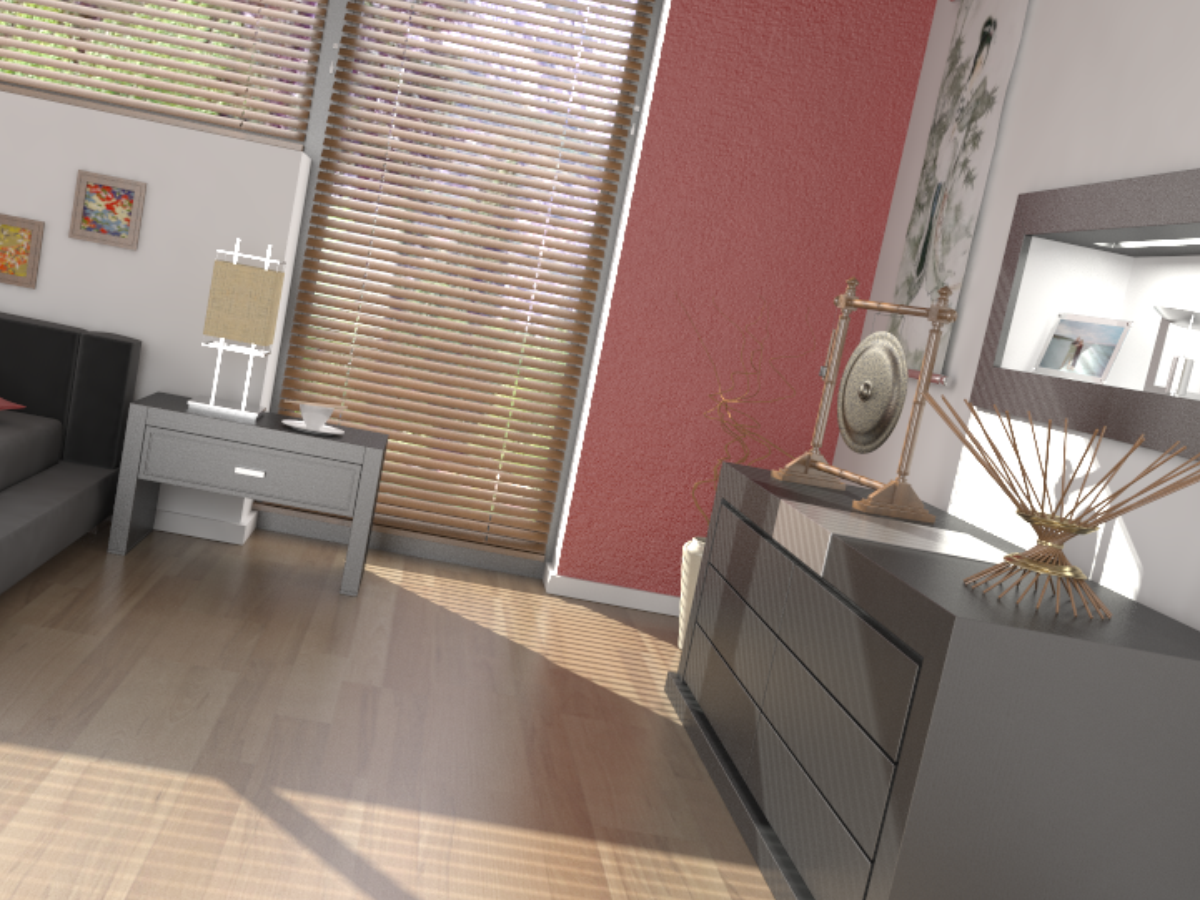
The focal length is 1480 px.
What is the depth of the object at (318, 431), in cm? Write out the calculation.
Endpoints: (281, 422), (344, 433)
Real size ≈ 17.9 cm
Apparent size = √((344 − 281)² + (433 − 422)²) = 64 px
Depth = focal length × real size ÷ apparent size = 1480 × 17.9 ÷ 64 = 413.9 cm
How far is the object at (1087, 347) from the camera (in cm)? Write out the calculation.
Endpoints: (1034, 369), (1129, 323)
Real size ≈ 23.7 cm
Apparent size = √((1129 − 1034)² + (369 − 323)²) = 106 px
Depth = focal length × real size ÷ apparent size = 1480 × 23.7 ÷ 106 = 330.9 cm
